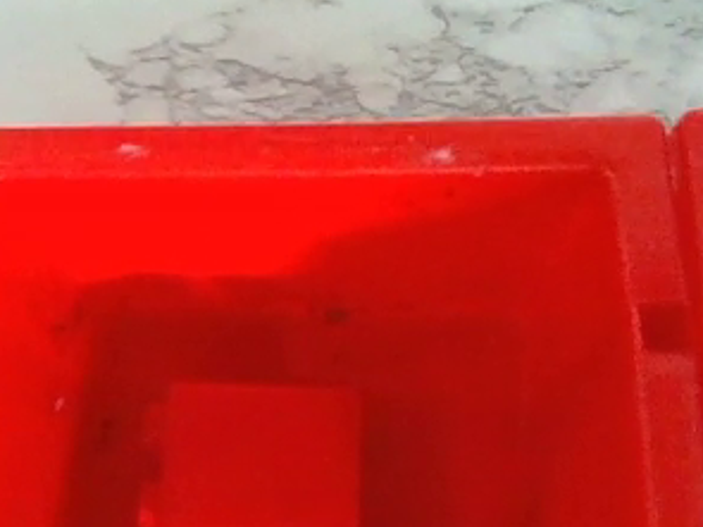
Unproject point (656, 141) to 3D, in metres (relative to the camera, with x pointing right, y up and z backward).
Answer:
(0.046, 0.019, -0.152)

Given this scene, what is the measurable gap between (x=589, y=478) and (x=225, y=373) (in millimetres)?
86

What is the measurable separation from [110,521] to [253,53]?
0.12m

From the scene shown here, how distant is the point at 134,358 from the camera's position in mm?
215

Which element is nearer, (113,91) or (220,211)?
(220,211)

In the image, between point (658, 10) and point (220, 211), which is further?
point (658, 10)

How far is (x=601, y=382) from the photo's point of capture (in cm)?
15.7

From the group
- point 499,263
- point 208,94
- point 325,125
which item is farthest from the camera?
point 208,94

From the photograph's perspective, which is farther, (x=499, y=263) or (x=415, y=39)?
(x=415, y=39)

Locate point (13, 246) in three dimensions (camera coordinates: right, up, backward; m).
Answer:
(-0.060, 0.003, -0.161)

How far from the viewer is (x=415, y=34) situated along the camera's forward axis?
250 mm

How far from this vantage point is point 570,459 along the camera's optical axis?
17.6 cm

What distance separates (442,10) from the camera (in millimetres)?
252

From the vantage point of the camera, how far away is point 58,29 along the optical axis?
0.25 metres

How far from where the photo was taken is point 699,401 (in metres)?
0.14

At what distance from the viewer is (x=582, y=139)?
6.00 inches

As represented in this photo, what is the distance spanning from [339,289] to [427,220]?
0.04 m

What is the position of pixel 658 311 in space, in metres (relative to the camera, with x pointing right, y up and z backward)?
(0.043, -0.007, -0.144)

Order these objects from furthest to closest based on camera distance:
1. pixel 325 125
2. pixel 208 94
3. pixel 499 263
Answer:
pixel 208 94
pixel 499 263
pixel 325 125

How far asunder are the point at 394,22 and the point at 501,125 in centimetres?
10.7

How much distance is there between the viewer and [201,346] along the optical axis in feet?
0.71

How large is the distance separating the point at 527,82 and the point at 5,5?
14.4 cm

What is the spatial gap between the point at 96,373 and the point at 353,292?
64mm
